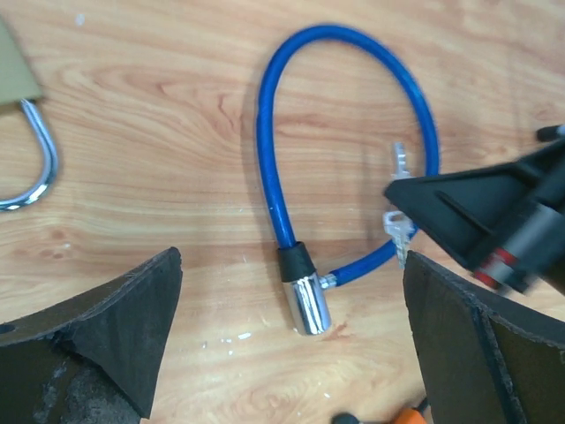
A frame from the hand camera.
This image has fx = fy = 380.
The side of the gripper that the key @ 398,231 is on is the right.
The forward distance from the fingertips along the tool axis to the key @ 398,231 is 86 mm.
